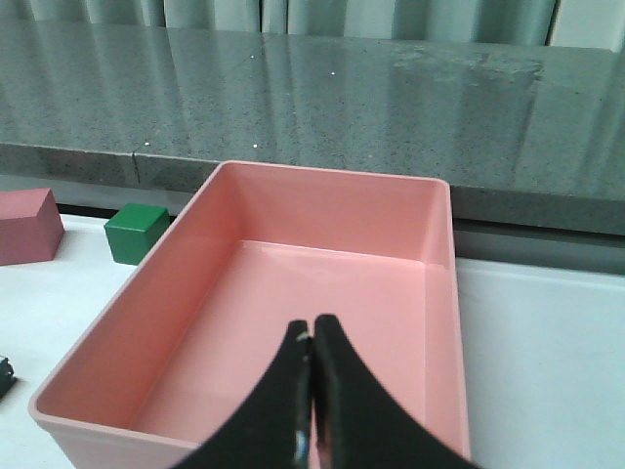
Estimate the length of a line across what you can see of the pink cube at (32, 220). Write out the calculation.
True span ≈ 7.8 cm
Opposite edges: (32, 190), (32, 261)
Span in the image = 261 - 190 = 71 px
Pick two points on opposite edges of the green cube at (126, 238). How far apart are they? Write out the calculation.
True span ≈ 6.8 cm
Opposite edges: (112, 256), (152, 206)
Span in the image = sqrt((152 - 112)^2 + (256 - 206)^2) = 64 px
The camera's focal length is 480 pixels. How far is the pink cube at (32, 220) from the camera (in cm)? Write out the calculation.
Distance = focal length * true span / span in the image = 480 * 7.8 / 71 = 52.7 cm
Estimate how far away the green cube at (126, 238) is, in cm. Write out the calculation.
Distance = focal length * true span / span in the image = 480 * 6.8 / 64 = 51.0 cm
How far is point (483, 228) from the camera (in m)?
0.532
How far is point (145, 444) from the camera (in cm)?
25.6
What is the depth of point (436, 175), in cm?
51.7
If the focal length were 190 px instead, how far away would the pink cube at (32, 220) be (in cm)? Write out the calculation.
Distance = focal length * true span / span in the image = 190 * 7.8 / 71 = 20.9 cm
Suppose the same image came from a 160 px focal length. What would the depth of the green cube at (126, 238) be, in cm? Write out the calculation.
Distance = focal length * true span / span in the image = 160 * 6.8 / 64 = 17.0 cm
